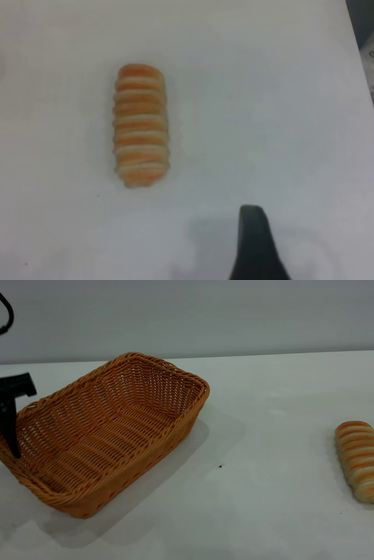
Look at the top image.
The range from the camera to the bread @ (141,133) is 39.0 centimetres.
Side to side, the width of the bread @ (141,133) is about 6.3 centimetres.
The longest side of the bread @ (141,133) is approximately 14.4 centimetres.
